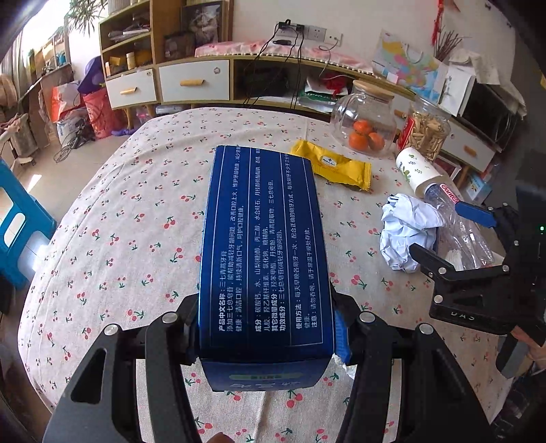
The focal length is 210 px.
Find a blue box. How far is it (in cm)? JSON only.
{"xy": [266, 323], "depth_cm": 7.9}
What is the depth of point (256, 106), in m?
0.864
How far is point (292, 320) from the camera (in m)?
0.080
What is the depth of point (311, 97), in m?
0.782
